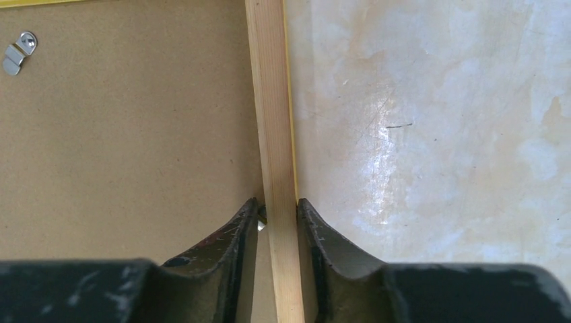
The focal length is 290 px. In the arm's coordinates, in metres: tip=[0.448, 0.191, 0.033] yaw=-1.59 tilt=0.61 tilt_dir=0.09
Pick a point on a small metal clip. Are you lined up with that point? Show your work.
Small metal clip: pixel (20, 50)
Going straight down, the gripper lands at: (278, 201)
Error right in the image ≈ -0.122 m
Error up in the image ≈ 0.074 m
Image right, in the arm's axes = (cos(yaw), sin(yaw)) = (cos(-1.59), sin(-1.59)) = (-0.019, -1.000)
Image up, in the arm's axes = (-sin(yaw), cos(yaw)) = (1.000, -0.019)
Move = error right × image right + error up × image up = -0.122 × (-0.019, -1.000) + 0.074 × (1.000, -0.019) = (0.076, 0.121) m
Target = tip + move = (0.448, 0.191) + (0.076, 0.121) = (0.524, 0.312) m
Distance to move = √(0.076² + 0.121²) = 0.143 m
Lined up (within 0.02 m)? 0.143 ≥ 0.02, so no
